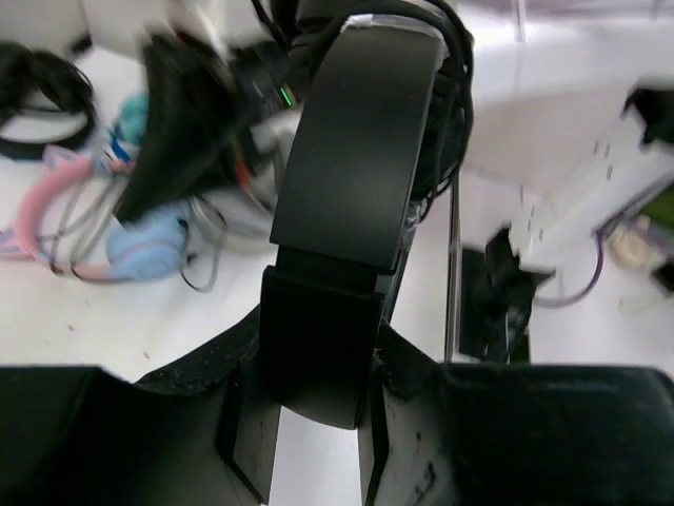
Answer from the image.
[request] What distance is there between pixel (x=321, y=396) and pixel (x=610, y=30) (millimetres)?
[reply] 318 mm
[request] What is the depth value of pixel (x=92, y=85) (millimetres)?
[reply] 683 mm
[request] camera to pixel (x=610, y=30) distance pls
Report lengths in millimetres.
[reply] 274 mm
